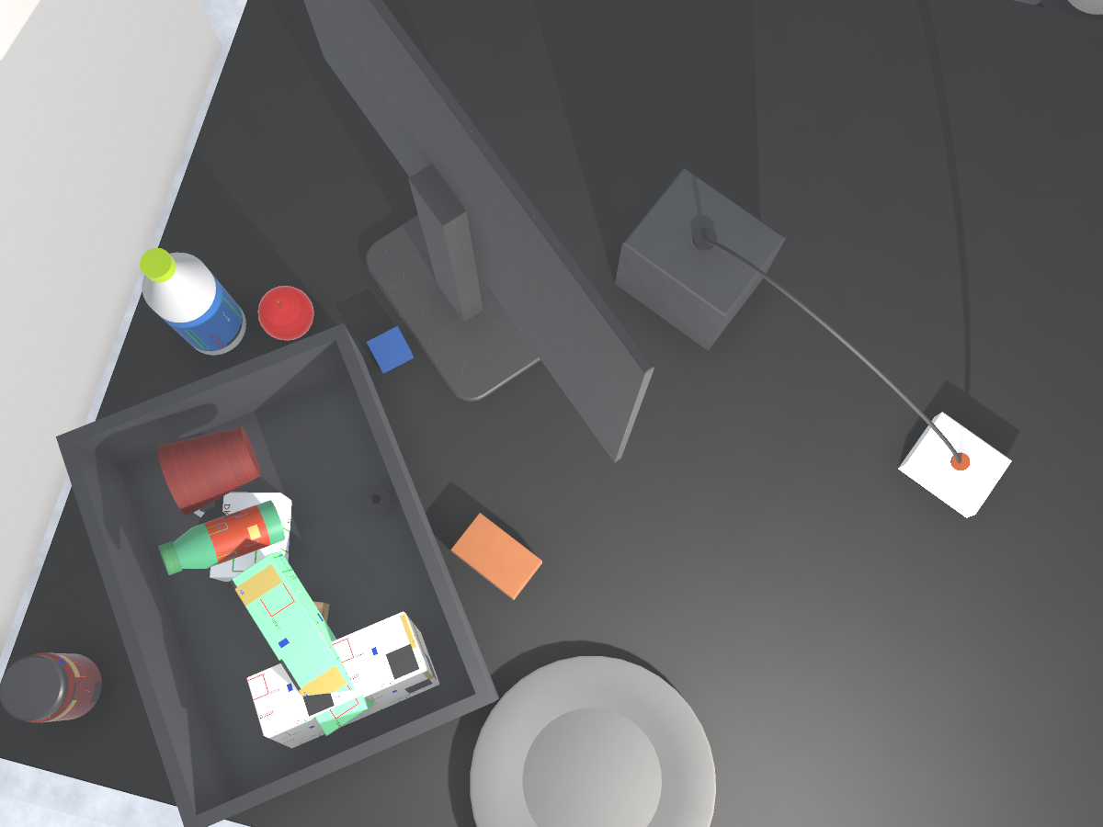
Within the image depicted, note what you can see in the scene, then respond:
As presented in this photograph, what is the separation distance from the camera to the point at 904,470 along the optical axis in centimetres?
117.9

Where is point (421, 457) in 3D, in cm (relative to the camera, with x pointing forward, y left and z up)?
(119.1, 14.2, -4.8)

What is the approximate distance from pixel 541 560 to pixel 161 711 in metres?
0.392

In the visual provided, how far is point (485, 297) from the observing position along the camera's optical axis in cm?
122.3

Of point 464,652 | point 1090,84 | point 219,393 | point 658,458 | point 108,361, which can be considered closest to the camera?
point 464,652

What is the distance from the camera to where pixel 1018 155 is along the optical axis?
1278 mm

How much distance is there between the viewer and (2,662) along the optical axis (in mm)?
1722

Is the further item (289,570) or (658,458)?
(658,458)

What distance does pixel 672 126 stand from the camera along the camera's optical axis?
128.3 cm

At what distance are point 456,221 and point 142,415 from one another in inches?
14.93

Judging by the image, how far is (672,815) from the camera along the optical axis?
109.9 centimetres

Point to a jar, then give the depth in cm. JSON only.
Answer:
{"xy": [51, 687], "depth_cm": 104.1}

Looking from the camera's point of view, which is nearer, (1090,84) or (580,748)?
(580,748)

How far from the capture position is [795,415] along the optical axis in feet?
3.952

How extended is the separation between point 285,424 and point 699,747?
55.5 cm

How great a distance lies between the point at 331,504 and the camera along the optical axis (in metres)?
1.175

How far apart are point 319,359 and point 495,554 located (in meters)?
0.272

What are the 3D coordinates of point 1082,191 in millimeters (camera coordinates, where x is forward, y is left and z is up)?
(1268, -616, 257)

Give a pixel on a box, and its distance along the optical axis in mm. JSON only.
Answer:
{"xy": [298, 635], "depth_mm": 1041}
